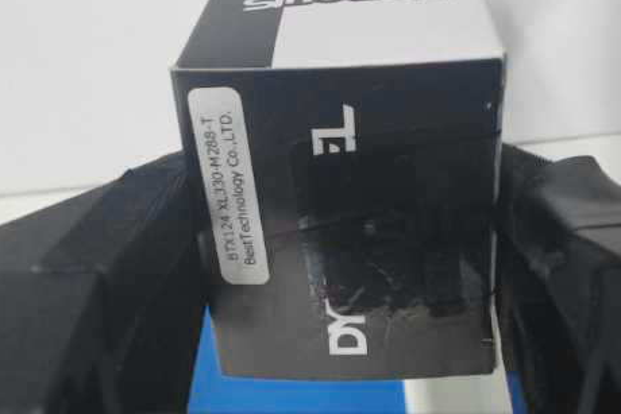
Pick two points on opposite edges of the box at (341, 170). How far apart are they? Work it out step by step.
Physical size ≈ 4.4 cm
Opposite edges: (191, 178), (497, 162)
Size in pixels = √((497 - 191)² + (178 - 162)²) = 306 px
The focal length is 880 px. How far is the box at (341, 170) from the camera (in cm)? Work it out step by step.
Depth = focal length × physical size / size in pixels = 880 × 4.4 / 306 = 12.7 cm
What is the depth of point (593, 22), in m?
0.198
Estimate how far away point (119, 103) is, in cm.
21.5
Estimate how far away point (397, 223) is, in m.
0.131
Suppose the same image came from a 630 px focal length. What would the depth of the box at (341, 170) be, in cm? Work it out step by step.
Depth = focal length × physical size / size in pixels = 630 × 4.4 / 306 = 9.1 cm
